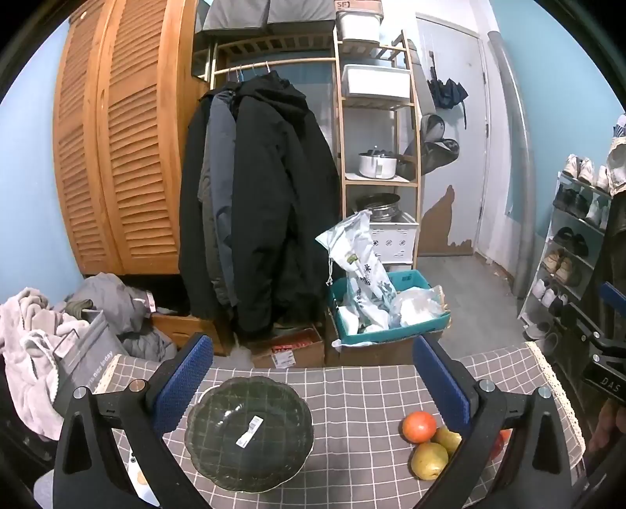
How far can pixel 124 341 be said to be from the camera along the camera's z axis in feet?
2.220

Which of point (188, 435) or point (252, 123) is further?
point (252, 123)

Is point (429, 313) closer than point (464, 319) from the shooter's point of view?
Yes

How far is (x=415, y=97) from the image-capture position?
662 millimetres

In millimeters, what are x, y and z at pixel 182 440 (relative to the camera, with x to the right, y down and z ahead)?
(-258, 353, 330)

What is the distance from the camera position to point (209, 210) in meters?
0.592

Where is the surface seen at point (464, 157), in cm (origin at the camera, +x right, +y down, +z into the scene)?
(115.2, -79.7, 140.6)

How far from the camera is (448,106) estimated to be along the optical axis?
115.8 centimetres

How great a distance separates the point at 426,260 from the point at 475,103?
1.345 metres

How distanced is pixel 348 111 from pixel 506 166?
1326 millimetres

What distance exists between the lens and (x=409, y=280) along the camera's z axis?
86.2 cm

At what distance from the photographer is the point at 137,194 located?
2.071ft

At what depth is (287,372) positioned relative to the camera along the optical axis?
0.481m

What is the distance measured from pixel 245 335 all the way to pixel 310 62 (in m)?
1.111

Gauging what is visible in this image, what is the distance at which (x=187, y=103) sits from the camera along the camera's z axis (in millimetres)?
557

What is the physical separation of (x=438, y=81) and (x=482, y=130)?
553mm

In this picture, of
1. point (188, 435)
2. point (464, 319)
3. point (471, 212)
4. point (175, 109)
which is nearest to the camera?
point (188, 435)

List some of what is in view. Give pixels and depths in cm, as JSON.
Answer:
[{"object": "bench", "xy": [352, 395], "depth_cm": 42.2}]
